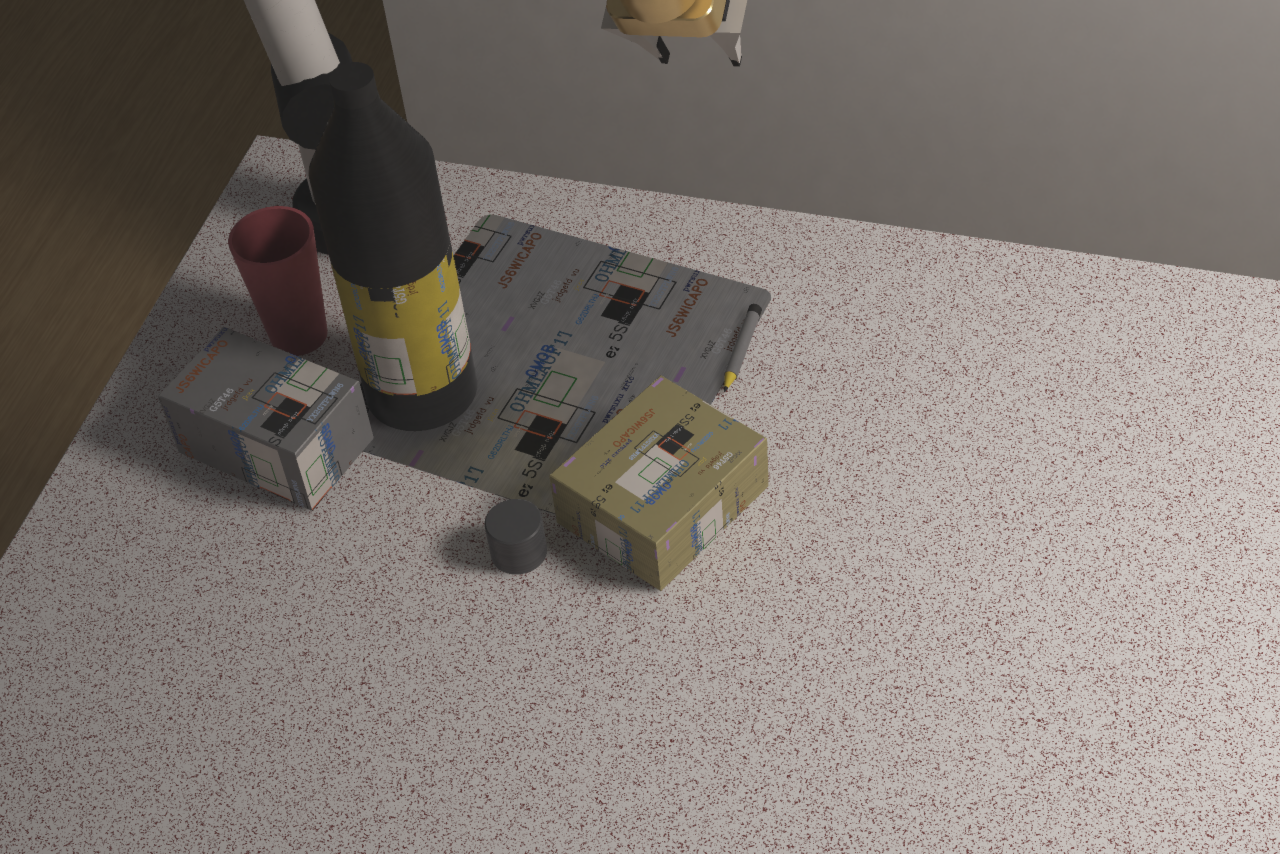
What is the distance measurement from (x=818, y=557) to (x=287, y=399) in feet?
1.336

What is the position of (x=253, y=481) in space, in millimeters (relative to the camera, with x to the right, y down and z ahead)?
(-291, 41, 1517)

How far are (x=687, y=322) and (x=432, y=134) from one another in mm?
669

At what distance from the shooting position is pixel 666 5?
153.4cm

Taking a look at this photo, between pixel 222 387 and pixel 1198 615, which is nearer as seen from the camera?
pixel 1198 615

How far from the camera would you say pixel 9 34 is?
3.235 meters

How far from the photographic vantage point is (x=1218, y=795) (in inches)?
50.97

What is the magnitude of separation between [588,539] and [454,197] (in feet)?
1.316

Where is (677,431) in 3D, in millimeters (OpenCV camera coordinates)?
(27, 3, 1454)

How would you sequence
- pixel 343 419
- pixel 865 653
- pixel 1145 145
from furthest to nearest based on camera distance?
pixel 1145 145 > pixel 343 419 > pixel 865 653

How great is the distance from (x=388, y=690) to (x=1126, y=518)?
0.539 m

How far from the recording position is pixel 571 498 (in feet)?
4.707

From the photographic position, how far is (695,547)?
1439mm

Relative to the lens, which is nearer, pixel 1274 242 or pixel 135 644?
pixel 135 644

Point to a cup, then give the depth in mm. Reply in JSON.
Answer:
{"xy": [282, 276], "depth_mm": 1533}

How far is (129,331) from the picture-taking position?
9.093 feet

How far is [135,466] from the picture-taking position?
1544mm

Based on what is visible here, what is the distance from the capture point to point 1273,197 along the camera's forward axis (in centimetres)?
192.0
